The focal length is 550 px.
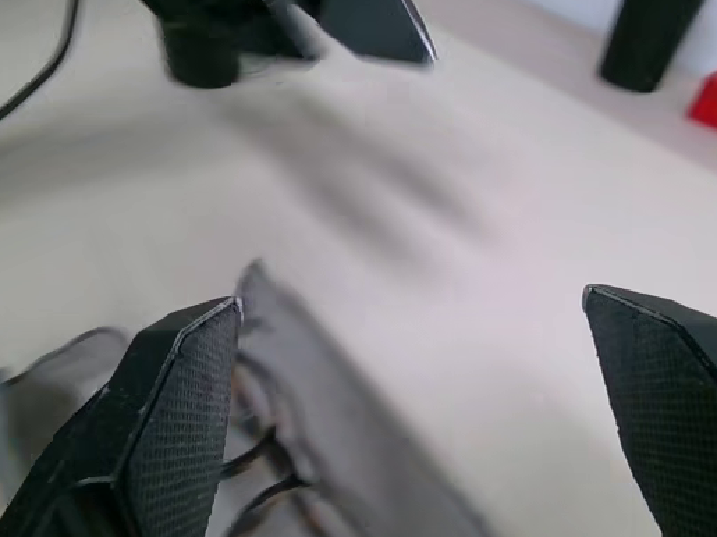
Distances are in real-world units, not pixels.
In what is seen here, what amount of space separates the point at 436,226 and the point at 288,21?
0.620ft

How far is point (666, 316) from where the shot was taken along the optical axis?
0.076 meters

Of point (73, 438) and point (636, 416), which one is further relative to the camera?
point (636, 416)

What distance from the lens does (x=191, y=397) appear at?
7.6 cm

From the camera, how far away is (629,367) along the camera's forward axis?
8.5 cm

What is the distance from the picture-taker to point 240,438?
8.56 inches

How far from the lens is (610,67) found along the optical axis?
0.536 m

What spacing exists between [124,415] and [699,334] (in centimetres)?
7.3

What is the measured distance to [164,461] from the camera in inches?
2.60

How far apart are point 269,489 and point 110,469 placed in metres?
0.159

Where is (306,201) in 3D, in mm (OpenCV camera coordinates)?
(-32, -41, 340)

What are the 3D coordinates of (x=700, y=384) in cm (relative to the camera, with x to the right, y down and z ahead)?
(4.3, 1.4, 6.8)

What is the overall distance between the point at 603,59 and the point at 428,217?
33.5cm

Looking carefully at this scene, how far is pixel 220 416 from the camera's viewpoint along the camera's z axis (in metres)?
0.089

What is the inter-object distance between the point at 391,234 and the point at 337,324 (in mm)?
81

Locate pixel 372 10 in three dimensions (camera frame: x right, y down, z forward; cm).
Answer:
(0.5, -9.6, 20.5)

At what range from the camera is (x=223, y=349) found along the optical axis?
3.63 inches

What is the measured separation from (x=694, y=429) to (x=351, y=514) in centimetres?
15.4

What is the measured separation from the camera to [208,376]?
0.083 m
